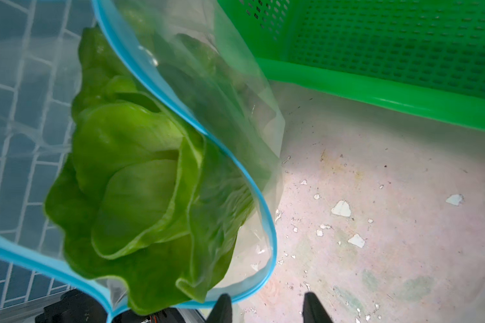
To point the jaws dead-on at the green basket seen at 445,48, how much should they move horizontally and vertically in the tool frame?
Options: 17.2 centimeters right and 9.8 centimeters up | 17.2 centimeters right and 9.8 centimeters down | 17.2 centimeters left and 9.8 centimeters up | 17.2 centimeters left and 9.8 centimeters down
17.2 centimeters right and 9.8 centimeters up
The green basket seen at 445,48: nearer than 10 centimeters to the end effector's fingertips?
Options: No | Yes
No
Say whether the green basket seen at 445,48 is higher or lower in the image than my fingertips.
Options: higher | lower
higher
